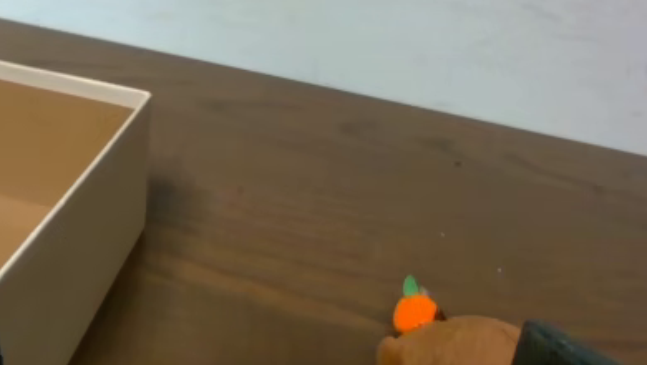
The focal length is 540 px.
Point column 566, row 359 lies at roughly 0.085 metres from the camera.
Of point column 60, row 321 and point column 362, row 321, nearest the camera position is point column 60, row 321.
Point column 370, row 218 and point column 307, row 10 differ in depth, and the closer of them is point column 370, row 218.
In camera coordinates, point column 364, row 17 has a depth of 0.550 metres.
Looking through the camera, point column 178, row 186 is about 0.399 metres away.
